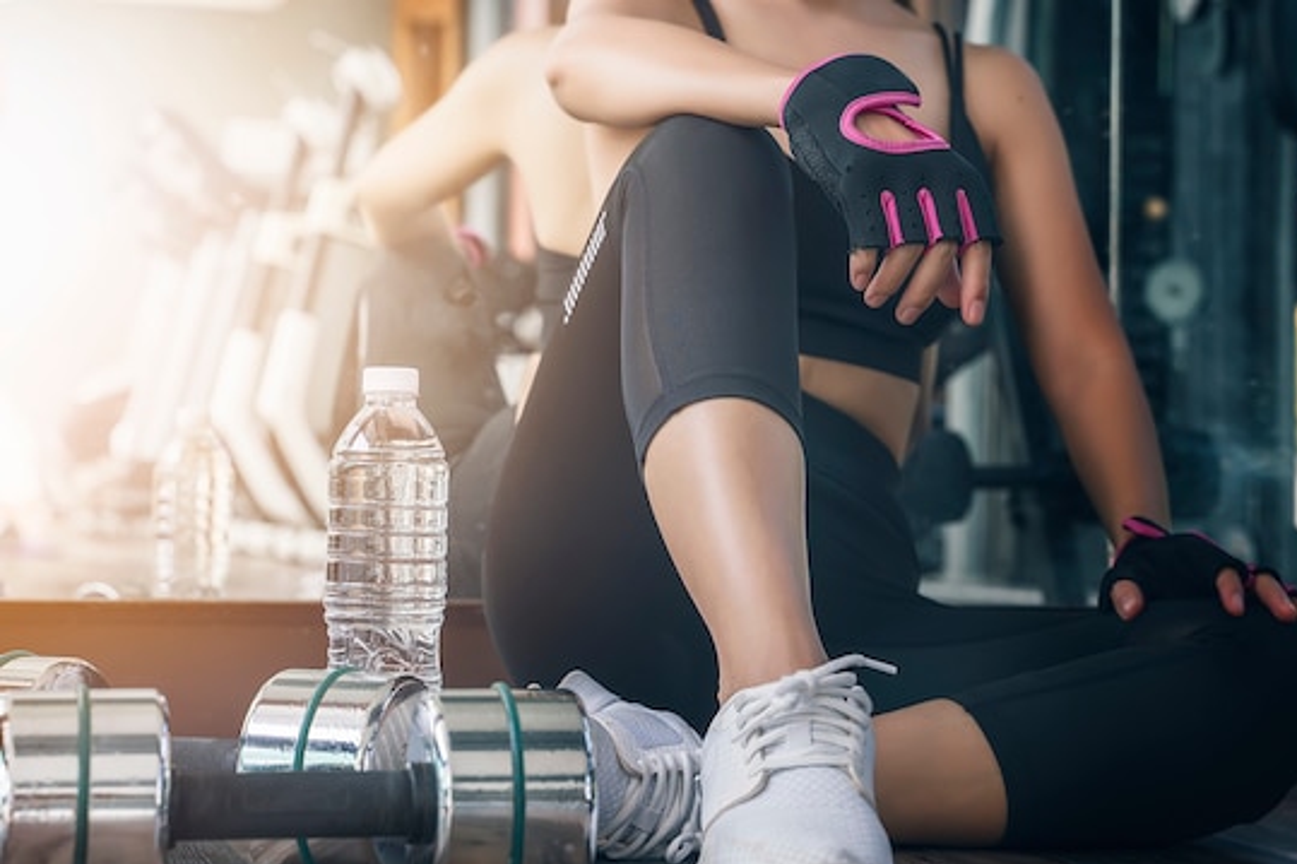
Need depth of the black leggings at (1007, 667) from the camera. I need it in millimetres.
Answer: 2040 mm
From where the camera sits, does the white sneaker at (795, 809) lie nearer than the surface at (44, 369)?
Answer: yes
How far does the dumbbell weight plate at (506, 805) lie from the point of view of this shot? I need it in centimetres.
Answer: 157.9 cm
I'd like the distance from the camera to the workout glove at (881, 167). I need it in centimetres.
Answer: 169.1 cm
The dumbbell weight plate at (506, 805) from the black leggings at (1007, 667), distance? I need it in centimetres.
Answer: 55.1 cm
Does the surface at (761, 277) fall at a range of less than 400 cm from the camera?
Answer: yes
